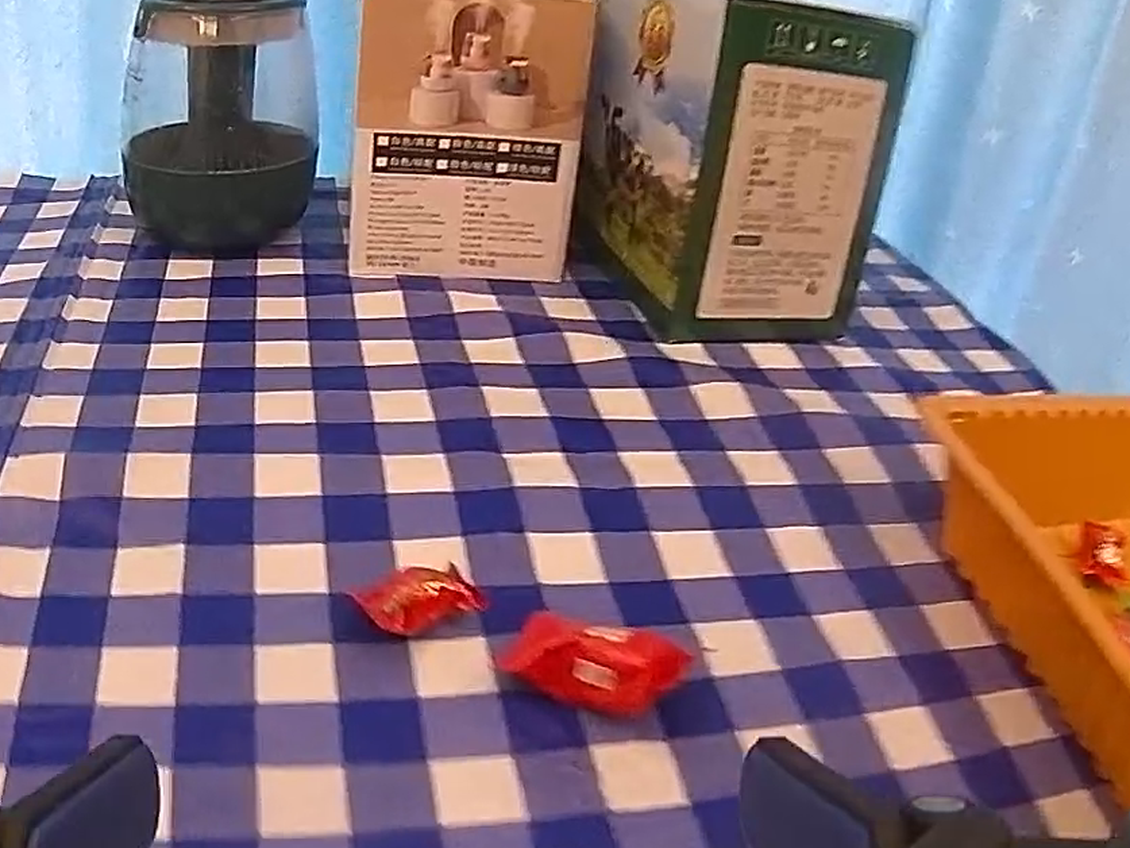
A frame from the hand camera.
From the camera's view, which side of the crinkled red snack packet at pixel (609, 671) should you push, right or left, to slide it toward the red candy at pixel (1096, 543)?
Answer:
left
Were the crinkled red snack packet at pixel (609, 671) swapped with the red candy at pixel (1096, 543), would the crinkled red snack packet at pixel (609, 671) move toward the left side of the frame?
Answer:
no
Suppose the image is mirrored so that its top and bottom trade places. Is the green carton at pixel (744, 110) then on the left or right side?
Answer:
right
